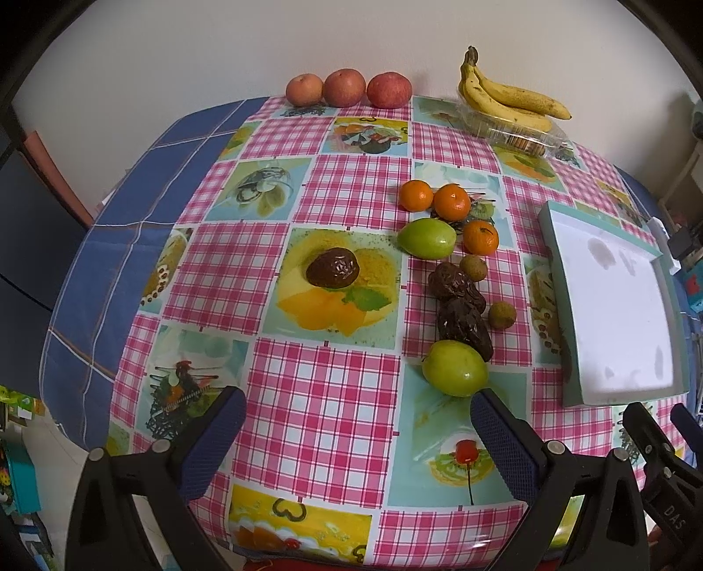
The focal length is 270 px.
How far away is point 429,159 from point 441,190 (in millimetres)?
90

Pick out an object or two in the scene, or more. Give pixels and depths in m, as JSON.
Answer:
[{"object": "fruits", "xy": [454, 369], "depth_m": 0.172}]

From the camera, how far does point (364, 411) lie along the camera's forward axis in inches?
7.61

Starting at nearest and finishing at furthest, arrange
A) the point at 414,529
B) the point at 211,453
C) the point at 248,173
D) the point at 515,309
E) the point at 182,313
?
the point at 211,453 < the point at 414,529 < the point at 515,309 < the point at 182,313 < the point at 248,173

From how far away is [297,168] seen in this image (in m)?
0.304

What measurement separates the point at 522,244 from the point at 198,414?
1.193 ft

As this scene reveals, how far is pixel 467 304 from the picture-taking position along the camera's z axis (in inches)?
7.51

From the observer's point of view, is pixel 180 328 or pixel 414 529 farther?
pixel 180 328

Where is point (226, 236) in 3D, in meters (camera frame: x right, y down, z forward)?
(-0.143, -0.081, 0.266)

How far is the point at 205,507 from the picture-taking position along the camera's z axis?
0.155 metres

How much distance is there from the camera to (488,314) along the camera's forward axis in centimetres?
21.2

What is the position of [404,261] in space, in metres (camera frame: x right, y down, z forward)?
(0.045, -0.045, 0.245)

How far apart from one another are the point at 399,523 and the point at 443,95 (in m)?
0.639

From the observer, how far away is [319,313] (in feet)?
0.745

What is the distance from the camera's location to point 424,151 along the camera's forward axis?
30.6cm

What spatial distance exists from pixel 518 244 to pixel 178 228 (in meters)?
0.407

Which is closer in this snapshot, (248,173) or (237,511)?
(237,511)

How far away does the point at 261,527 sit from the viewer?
0.496 feet
